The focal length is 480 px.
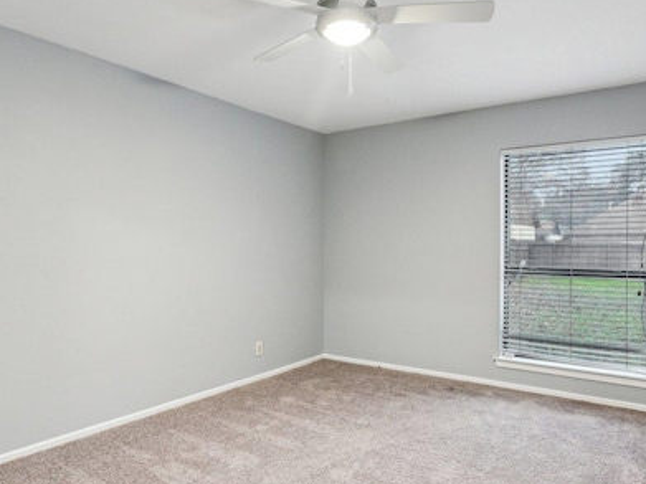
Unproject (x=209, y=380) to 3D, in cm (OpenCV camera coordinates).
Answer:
(-92, 113, 394)

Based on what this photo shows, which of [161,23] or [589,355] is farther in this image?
[589,355]

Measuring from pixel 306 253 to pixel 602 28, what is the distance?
3.18 m

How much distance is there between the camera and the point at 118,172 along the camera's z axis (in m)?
3.35

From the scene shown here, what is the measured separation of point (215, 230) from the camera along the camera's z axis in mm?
4026

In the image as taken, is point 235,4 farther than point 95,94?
No

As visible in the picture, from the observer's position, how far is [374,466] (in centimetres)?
263

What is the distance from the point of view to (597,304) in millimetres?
3666

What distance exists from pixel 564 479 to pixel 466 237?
224 centimetres

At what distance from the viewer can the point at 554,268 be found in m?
3.86

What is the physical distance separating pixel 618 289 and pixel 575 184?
88cm

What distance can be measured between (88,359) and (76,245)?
2.42 ft

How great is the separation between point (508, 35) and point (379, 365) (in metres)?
3.20

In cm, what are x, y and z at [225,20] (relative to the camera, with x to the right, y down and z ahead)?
(-52, -118, 264)

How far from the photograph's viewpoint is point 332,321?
16.8ft

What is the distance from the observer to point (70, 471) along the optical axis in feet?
8.63

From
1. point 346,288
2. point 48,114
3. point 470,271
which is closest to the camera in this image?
point 48,114

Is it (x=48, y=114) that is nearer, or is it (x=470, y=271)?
(x=48, y=114)

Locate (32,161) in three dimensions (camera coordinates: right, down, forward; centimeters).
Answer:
(-169, -47, 292)

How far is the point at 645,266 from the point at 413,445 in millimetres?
2183

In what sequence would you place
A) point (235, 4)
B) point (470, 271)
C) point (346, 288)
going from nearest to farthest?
point (235, 4) < point (470, 271) < point (346, 288)

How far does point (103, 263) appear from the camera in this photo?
3263 millimetres

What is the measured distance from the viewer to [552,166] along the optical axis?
388 centimetres
